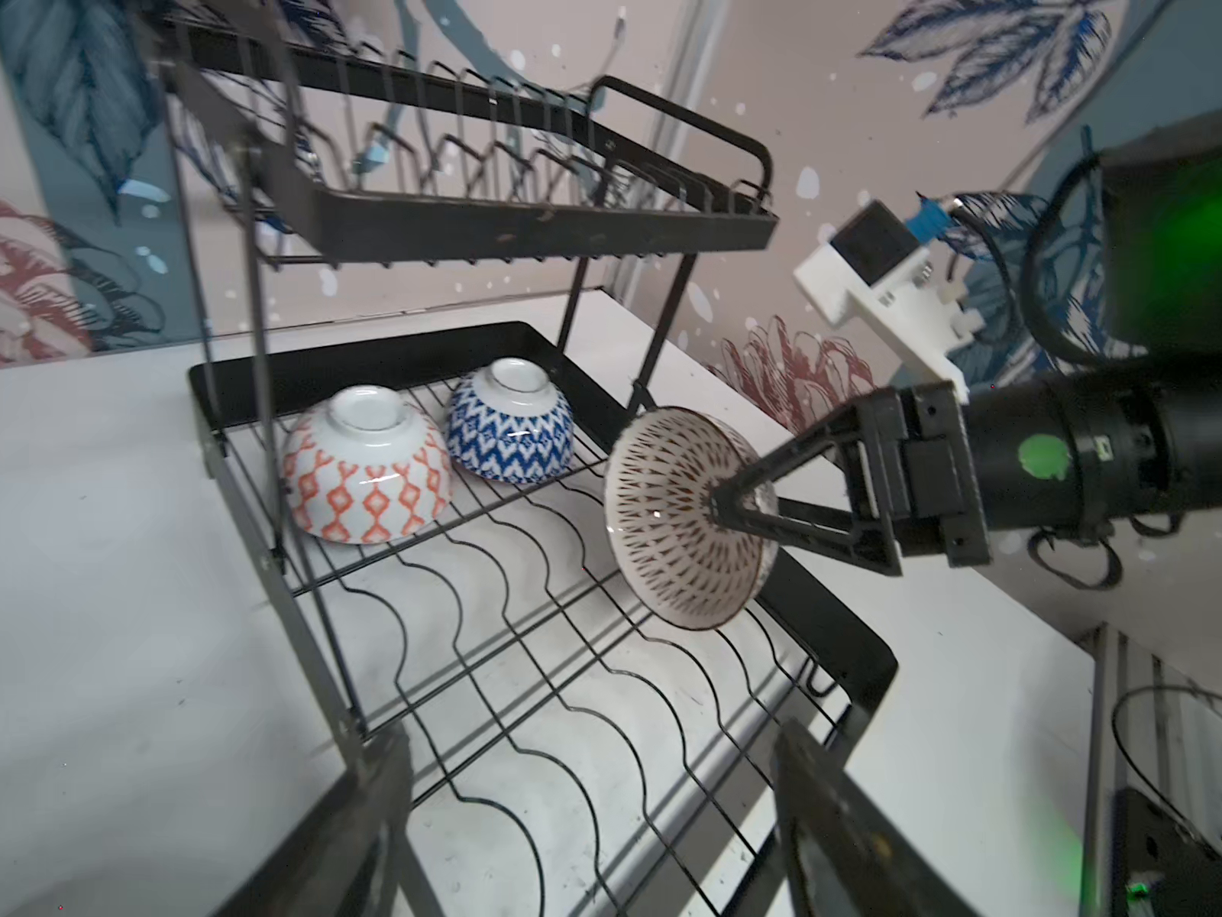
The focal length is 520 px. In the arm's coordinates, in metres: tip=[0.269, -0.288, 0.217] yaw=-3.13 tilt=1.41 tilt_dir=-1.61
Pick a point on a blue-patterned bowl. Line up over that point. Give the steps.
Blue-patterned bowl: pixel (512, 428)
Where the gripper would land: below the image
Gap right in the image ~ -0.020 m
Gap up in the image ~ 0.273 m
Image right, in the arm's axes = (cos(yaw), sin(yaw)) = (cos(-3.13), sin(-3.13)) = (-1.000, -0.012)
Image up, in the arm's axes = (-sin(yaw), cos(yaw)) = (0.012, -1.000)
Move = gap right * image right + gap up * image up = -0.020 * (-1.000, -0.012) + 0.273 * (0.012, -1.000) = (0.023, -0.273) m
Goal = tip + move = (0.269, -0.288) + (0.023, -0.273) = (0.292, -0.561) m
Distance to move = sqrt(0.023**2 + (-0.273)**2) = 0.274 m
Lined up before the move (within 0.02 m)? 0.274 >= 0.02, so no
